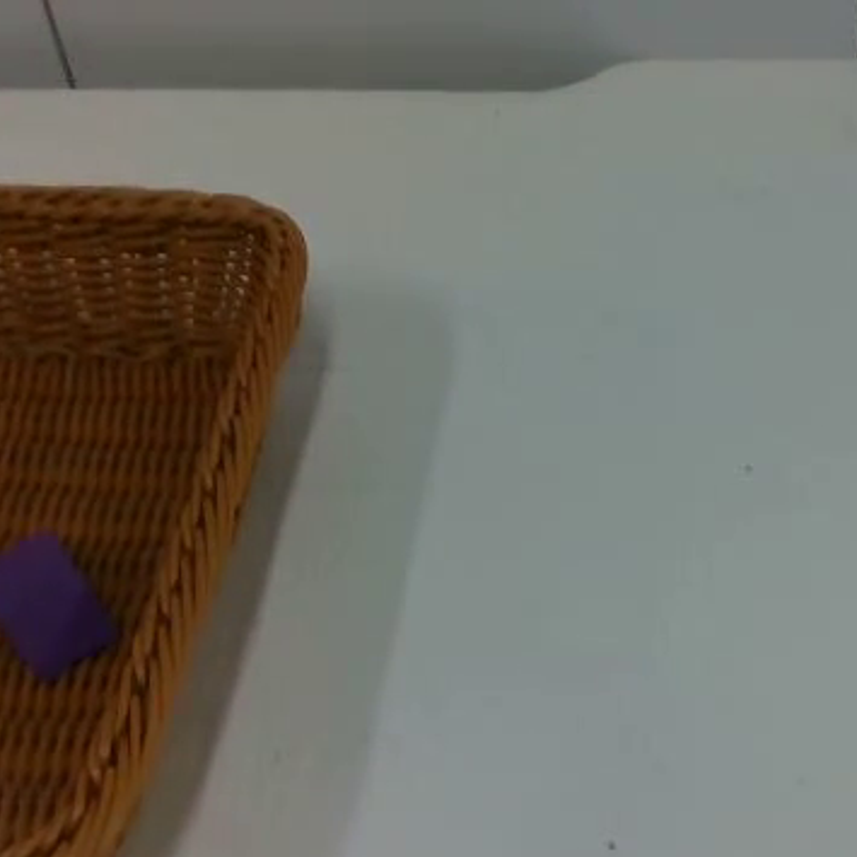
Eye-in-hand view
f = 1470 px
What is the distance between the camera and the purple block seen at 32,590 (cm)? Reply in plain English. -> From the lens, the purple block seen at 32,590 is about 47.5cm away.
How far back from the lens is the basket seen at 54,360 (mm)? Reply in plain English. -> Measured from the camera, the basket seen at 54,360 is 591mm away.
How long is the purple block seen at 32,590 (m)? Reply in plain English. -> At its longest, the purple block seen at 32,590 measures roughly 0.042m.
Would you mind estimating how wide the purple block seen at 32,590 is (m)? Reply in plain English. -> Width-wise, the purple block seen at 32,590 comes in at 0.029m.
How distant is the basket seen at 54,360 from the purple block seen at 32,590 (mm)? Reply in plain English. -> The purple block seen at 32,590 and the basket seen at 54,360 are 154mm apart.
